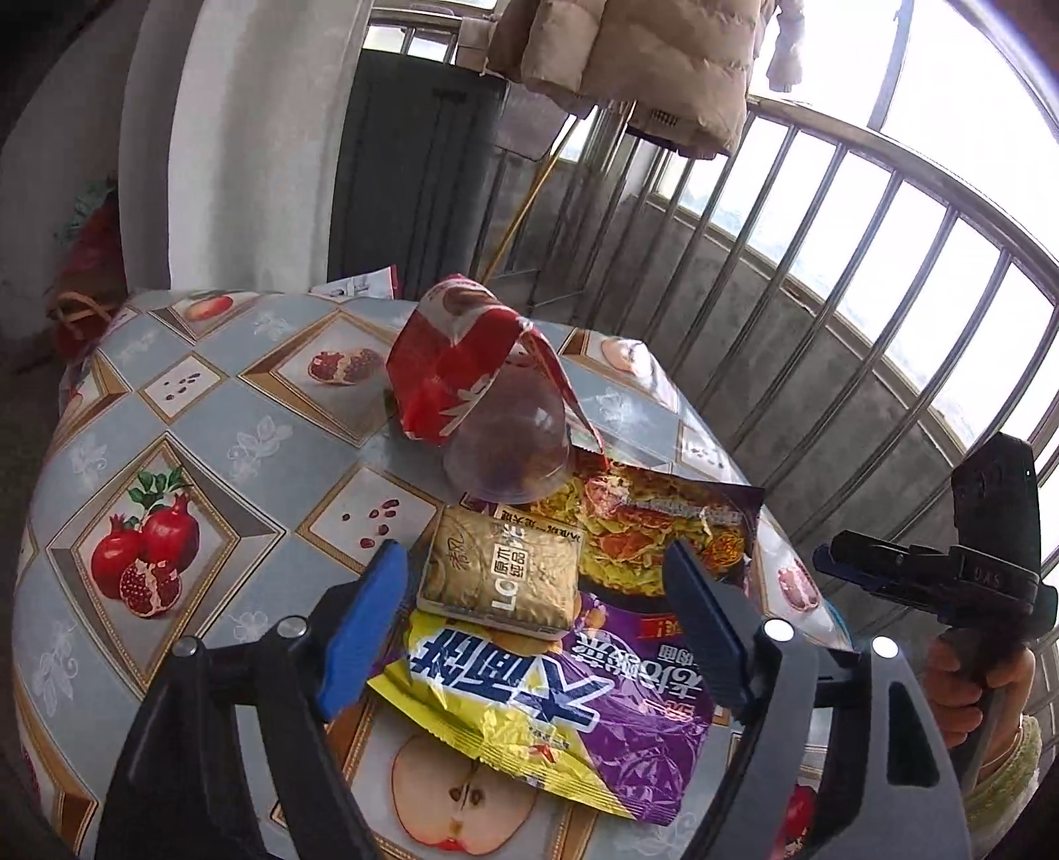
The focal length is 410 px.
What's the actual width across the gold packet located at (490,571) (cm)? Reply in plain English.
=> The real width of the gold packet located at (490,571) is roughly 7.4 centimeters.
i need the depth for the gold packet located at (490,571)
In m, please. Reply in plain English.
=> Along the camera's viewing axis, the gold packet located at (490,571) is 0.184 meters out.
